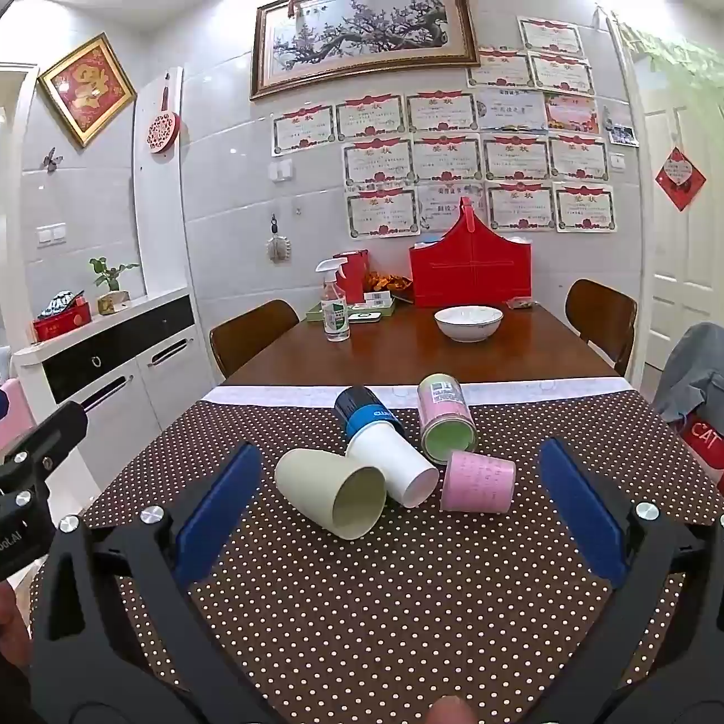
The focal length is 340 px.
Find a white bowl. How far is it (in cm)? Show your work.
Pixel: (480, 325)
Endpoints: (438, 324), (499, 324)
Size in pixels = 499 - 438 = 61 px
Real size ~ 14.8 cm
Distance from the camera = focal length * real size / size in pixels = 340 * 14.8 / 61 = 82.5 cm
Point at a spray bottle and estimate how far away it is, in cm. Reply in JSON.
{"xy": [334, 307], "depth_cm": 89.1}
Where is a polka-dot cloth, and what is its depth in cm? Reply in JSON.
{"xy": [402, 617], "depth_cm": 21.7}
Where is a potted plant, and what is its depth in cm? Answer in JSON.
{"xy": [108, 275], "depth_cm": 109.1}
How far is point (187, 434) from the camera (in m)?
0.499
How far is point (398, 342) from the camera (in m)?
0.861
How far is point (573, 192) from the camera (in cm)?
116.5
